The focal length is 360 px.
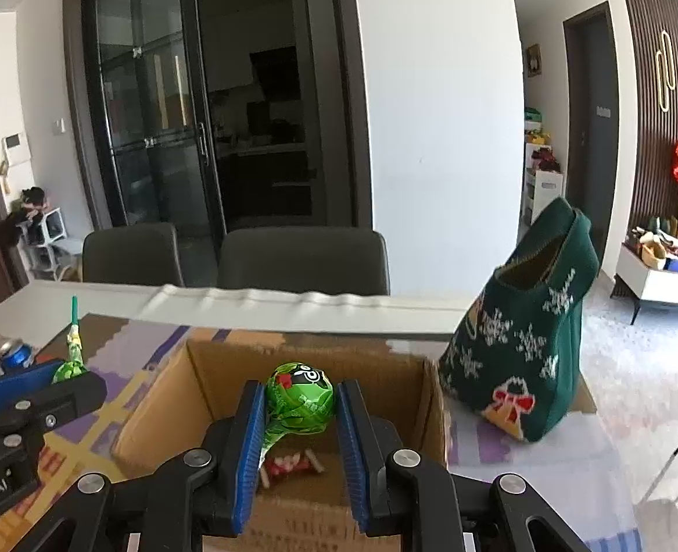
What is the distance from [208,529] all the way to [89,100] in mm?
2173

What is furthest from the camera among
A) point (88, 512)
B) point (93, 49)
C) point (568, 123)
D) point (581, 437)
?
point (568, 123)

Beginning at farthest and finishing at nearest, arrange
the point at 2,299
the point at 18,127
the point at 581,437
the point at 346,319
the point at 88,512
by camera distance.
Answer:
the point at 2,299 → the point at 18,127 → the point at 346,319 → the point at 581,437 → the point at 88,512

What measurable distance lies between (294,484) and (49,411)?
11.28 inches

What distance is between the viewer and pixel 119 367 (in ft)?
1.65

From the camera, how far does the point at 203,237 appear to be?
1751mm

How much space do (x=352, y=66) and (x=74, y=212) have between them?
1735mm

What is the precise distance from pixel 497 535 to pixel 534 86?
4.44 meters

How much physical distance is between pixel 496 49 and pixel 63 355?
1561mm

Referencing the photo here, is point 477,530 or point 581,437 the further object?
point 581,437

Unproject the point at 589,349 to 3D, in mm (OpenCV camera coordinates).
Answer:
(1358, 367, 1545)

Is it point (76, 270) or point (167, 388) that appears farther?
point (76, 270)

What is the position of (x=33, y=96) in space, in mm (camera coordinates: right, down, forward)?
(-1810, -1152, 1373)

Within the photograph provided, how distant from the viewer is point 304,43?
53.13 inches

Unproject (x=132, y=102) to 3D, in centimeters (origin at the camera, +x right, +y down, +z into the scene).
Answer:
(-103.0, -91.9, 146.4)

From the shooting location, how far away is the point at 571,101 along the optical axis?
2.48 metres

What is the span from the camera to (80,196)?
1.62 meters

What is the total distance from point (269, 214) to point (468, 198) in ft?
8.52

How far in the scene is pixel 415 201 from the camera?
1349 mm

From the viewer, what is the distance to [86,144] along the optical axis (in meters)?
1.50

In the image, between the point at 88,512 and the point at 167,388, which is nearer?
the point at 88,512

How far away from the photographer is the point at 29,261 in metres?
1.66

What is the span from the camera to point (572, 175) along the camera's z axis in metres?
2.76
